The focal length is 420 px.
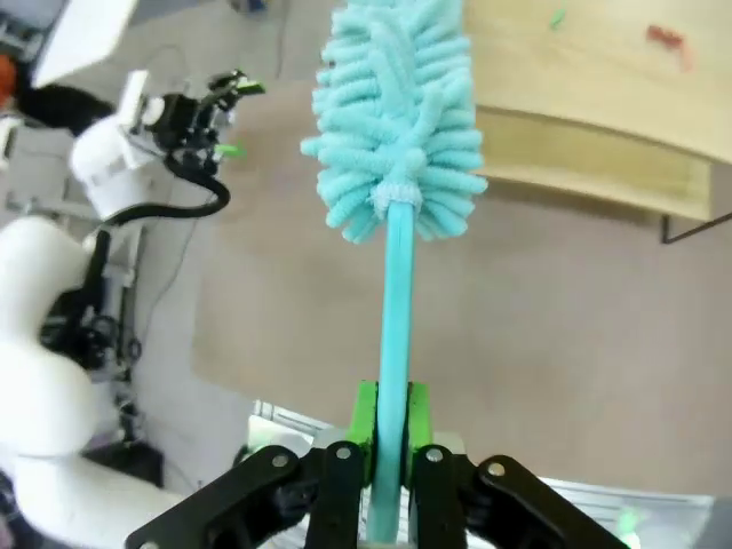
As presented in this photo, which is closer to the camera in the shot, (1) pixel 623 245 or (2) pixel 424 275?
(1) pixel 623 245

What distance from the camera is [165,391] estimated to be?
218.8 cm

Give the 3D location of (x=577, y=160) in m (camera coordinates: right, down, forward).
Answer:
(0.264, -0.150, 0.438)

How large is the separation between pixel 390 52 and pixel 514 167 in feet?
1.218

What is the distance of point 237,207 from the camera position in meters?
0.840

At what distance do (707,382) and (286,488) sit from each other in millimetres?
681

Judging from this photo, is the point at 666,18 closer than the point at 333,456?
No

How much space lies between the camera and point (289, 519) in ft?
0.361

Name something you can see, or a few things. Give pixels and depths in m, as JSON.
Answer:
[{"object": "shaggy teal duster", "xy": [395, 126], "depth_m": 0.153}]

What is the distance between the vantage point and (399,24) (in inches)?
6.18

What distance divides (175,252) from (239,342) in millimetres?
1543

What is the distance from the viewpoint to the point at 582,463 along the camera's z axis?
563 millimetres

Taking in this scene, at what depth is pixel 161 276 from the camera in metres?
2.200

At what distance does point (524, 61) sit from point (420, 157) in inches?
7.46

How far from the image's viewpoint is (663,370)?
20.05 inches

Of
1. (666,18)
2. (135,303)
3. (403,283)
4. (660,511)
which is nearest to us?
(403,283)

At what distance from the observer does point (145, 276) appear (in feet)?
7.420

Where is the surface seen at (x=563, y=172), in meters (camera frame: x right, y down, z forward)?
(0.247, -0.137, 0.447)
